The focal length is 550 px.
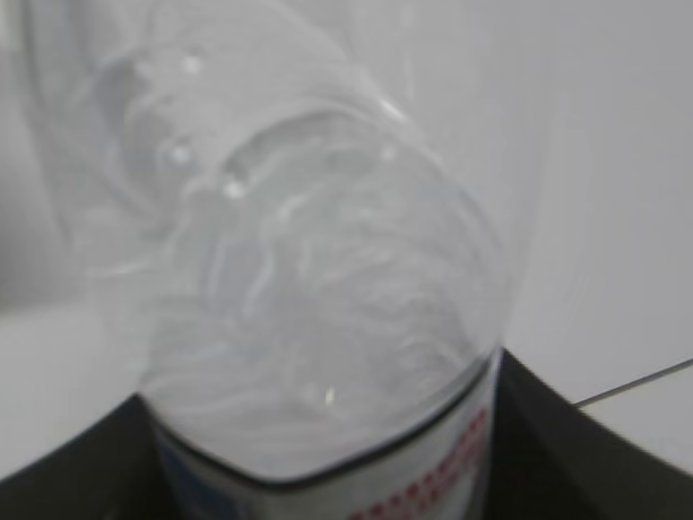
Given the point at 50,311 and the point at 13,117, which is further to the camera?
the point at 13,117

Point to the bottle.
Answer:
(320,311)

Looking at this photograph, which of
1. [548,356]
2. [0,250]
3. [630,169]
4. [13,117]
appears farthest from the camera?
[548,356]

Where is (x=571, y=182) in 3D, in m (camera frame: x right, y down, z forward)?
(0.130, -0.045, 0.320)

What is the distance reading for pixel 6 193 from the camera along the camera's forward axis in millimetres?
244

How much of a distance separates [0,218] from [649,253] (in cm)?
31.8

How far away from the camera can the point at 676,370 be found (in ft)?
1.007

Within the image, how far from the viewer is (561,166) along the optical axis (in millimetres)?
322

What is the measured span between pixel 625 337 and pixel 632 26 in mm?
168

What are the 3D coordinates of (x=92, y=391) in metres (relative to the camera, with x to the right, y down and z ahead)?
(-0.102, 0.053, 0.227)

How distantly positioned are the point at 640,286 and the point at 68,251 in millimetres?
292

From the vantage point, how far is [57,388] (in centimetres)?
21.9

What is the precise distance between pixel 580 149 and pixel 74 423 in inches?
11.19

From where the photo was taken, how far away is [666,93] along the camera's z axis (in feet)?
0.922

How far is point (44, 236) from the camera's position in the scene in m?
0.246

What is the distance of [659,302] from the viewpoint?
30.5 cm

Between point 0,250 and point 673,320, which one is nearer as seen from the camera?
point 0,250

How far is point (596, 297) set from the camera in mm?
325
